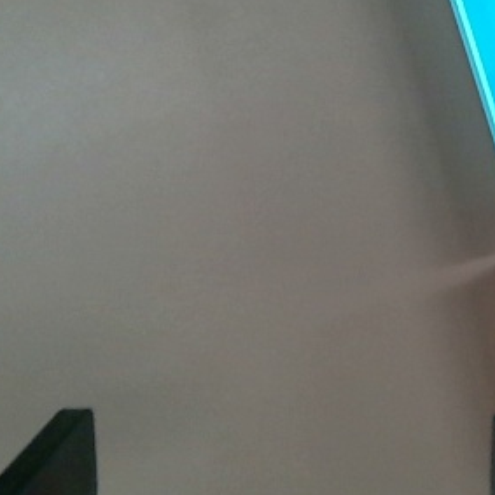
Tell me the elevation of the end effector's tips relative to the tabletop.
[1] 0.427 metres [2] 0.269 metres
[1]
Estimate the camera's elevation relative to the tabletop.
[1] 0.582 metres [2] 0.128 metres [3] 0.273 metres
[1]
